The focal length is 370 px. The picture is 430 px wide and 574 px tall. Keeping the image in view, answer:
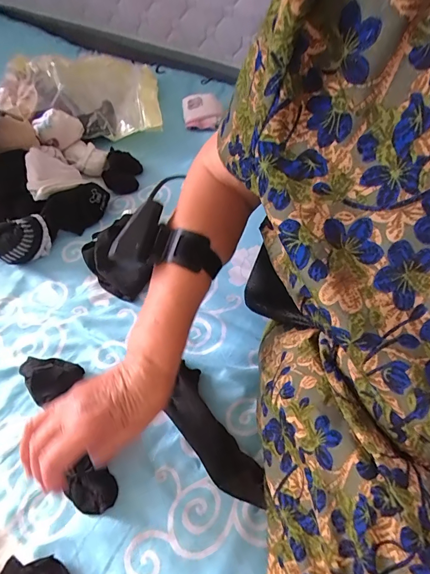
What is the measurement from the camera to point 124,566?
1.055ft

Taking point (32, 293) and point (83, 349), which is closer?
point (83, 349)

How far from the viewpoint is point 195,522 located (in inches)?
13.34

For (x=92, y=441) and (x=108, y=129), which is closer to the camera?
(x=92, y=441)

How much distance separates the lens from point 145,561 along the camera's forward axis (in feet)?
1.062

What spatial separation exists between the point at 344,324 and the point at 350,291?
18 millimetres

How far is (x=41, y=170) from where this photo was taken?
0.516m

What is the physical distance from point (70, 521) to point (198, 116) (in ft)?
2.079

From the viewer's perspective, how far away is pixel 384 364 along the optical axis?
0.188 meters

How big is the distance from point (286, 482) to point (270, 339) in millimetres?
132

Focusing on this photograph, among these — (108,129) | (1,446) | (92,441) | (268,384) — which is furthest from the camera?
(108,129)

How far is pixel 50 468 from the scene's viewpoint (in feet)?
0.937

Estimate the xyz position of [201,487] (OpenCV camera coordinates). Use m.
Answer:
(-0.013, 0.194, 0.358)

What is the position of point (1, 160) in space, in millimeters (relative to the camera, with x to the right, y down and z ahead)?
(-292, -172, 504)

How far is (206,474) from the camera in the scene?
364mm

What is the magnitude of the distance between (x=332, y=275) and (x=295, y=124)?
8.6cm

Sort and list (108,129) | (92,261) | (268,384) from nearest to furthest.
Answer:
(268,384), (92,261), (108,129)

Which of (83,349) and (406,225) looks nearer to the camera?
(406,225)

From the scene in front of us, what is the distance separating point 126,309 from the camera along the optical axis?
0.476 m

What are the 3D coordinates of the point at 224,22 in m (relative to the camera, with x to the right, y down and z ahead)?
(0.016, -0.447, 0.624)

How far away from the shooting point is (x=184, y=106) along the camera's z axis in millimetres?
675

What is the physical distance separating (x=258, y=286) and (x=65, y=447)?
254 mm

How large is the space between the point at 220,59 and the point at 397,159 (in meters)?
0.611
